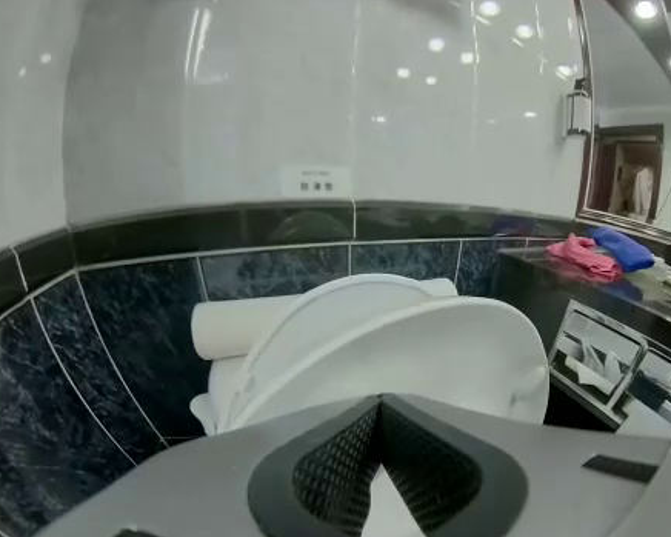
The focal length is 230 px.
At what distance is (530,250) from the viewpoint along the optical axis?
0.455 metres

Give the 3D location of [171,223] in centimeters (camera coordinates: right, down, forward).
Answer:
(-23.2, -6.3, 30.3)

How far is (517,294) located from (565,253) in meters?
0.178

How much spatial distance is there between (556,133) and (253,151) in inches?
26.77

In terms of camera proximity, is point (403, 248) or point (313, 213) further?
point (403, 248)

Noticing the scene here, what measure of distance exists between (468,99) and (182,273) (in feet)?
1.822

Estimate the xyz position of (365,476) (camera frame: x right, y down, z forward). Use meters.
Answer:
(0.010, 0.093, 0.082)

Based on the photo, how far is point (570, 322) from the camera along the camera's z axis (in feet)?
0.934

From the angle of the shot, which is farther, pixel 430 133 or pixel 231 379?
pixel 430 133

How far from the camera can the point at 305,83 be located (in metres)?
0.281

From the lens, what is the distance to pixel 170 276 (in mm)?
325

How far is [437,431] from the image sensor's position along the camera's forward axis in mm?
65

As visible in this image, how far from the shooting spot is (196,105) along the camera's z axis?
0.262 metres

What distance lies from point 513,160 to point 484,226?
165mm

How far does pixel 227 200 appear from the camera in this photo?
0.313 metres

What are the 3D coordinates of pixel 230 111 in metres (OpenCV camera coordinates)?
(-0.147, -0.208, 0.275)

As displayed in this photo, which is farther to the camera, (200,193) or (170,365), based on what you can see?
(170,365)

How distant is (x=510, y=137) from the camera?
14.21 inches

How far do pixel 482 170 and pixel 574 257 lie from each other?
31.3 cm

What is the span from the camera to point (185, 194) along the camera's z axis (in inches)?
11.72

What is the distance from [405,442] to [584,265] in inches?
22.35
